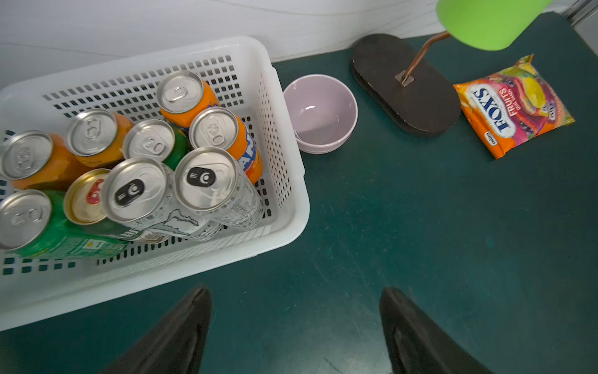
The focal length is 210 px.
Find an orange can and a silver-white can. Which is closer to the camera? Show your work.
Orange can: pixel (98, 129), depth ≈ 23.1 cm
Silver-white can: pixel (215, 190), depth ≈ 17.8 cm
Compare the depths: 17.8 < 23.1
Closer to the camera: silver-white can
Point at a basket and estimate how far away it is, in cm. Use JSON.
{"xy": [46, 289], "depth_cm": 24.9}
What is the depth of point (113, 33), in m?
0.31
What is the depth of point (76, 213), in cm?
20.4
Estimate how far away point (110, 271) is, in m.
0.29
